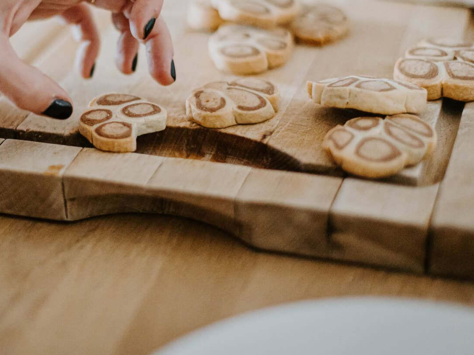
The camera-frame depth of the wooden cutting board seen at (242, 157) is 57 centimeters.
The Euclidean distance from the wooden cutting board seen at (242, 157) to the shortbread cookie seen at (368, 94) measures 7 centimeters.
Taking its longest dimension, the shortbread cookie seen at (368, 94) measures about 6 centimeters.
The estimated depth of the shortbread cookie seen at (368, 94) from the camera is 57 centimeters.
